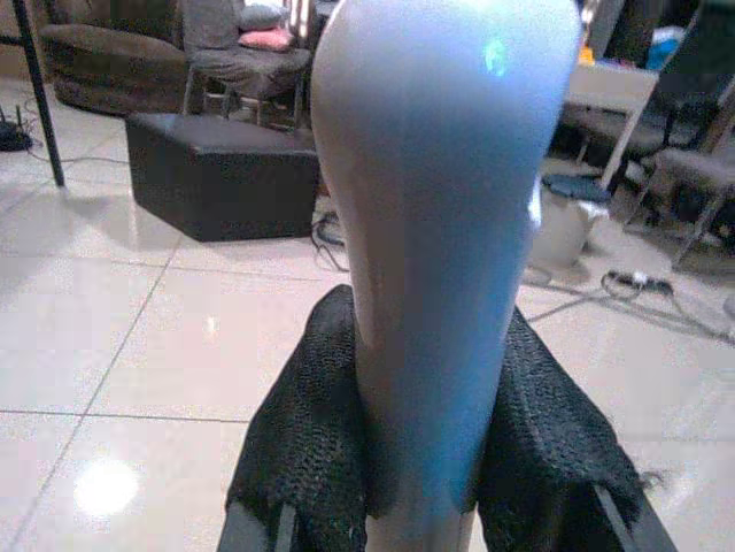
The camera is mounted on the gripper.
measured distance the surface at <46, 476> to the surface at <678, 484> ... 1105 mm.
camera-nearest of the surface at <577, 403> and the surface at <678, 484> ... The surface at <577, 403>.
the surface at <103, 419> depth estimate ... 814 mm.
